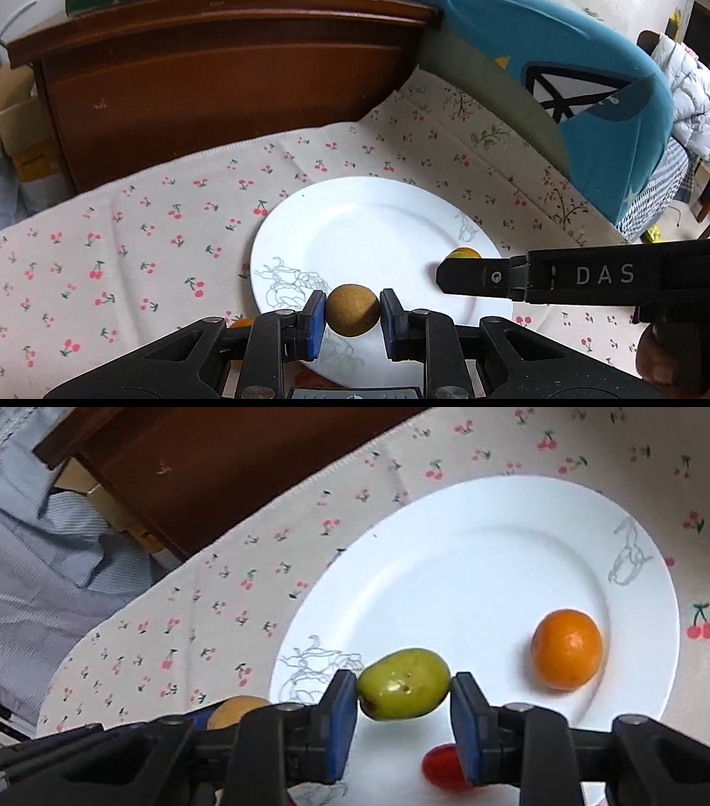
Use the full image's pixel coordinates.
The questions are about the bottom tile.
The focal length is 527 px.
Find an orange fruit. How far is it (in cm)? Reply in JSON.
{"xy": [568, 648], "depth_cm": 18.5}
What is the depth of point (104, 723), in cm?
35.3
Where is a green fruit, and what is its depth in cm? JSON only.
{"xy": [402, 683], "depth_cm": 14.2}
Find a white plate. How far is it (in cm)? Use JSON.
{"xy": [477, 544], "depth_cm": 27.7}
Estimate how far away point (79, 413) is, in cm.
35.8
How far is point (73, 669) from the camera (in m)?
0.425
